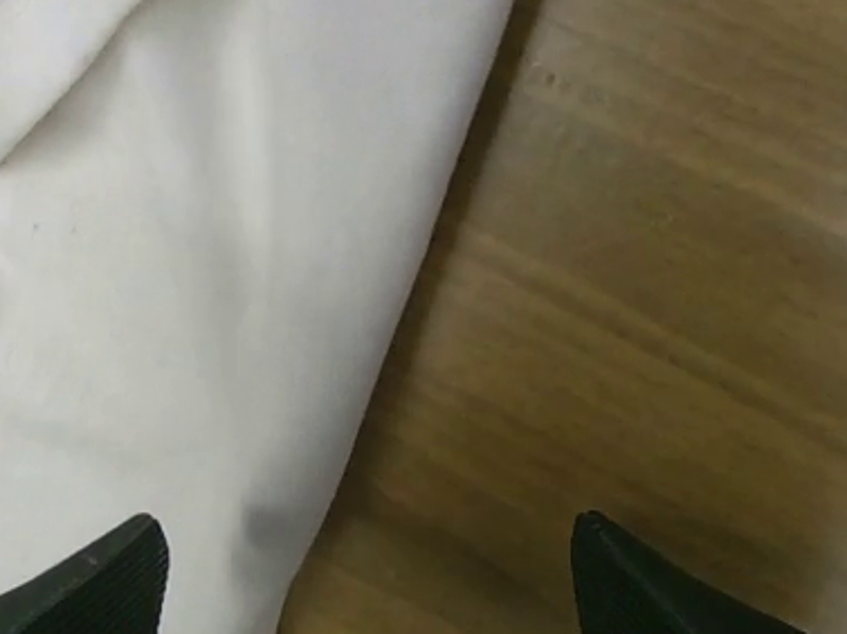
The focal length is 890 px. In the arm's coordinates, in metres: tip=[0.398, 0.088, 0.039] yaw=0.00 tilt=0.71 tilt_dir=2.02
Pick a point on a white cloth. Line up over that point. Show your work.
White cloth: at (151, 111)
Where the gripper would land: (406, 496)
Gap right in the picture ≈ -0.048 m
Gap up in the picture ≈ 0.072 m
Picture right, in the arm's axes = (cos(yaw), sin(yaw)) = (cos(0.00), sin(0.00)) = (1.000, 0.000)
Picture up, in the arm's axes = (-sin(yaw), cos(yaw)) = (0.000, 1.000)
Move = gap right · picture right + gap up · picture up = -0.048 · (1.000, 0.000) + 0.072 · (0.000, 1.000) = (-0.048, 0.072) m
New position = tip + move = (0.398, 0.088) + (-0.048, 0.072) = (0.350, 0.160) m
Length of the move = √((-0.048)² + 0.072²) = 0.087 m
Already lined up (within 0.02 m)? 0.087 ≥ 0.02, so no
